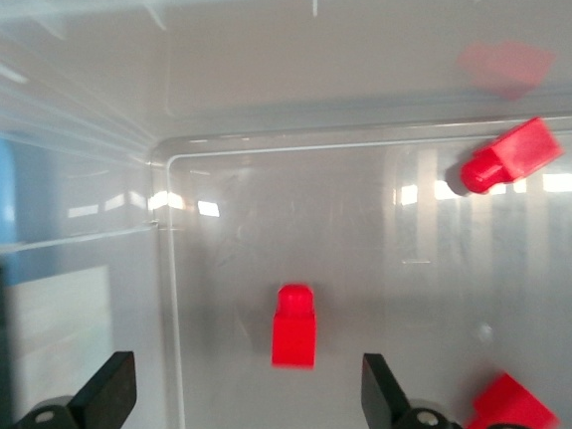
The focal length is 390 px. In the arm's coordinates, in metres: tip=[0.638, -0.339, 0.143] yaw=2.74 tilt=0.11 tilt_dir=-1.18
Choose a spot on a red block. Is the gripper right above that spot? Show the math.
Red block: at (294, 329)
Where the gripper would land: (272, 312)
Gap right in the image ≈ 0.017 m
Gap up in the image ≈ -0.010 m
Image right, in the arm's axes = (cos(yaw), sin(yaw)) = (cos(2.74), sin(2.74)) = (-0.920, 0.391)
Image up, in the arm's axes = (-sin(yaw), cos(yaw)) = (-0.391, -0.920)
Move = gap right × image right + gap up × image up = 0.017 × (-0.920, 0.391) + (-0.010) × (-0.391, -0.920) = (-0.012, 0.016) m
Goal = tip + move = (0.638, -0.339) + (-0.012, 0.016) = (0.626, -0.323) m
Distance to move = √((-0.012)² + 0.016²) = 0.02000 m
Lined up (within 0.02 m)? 0.02000 ≥ 0.02, so no
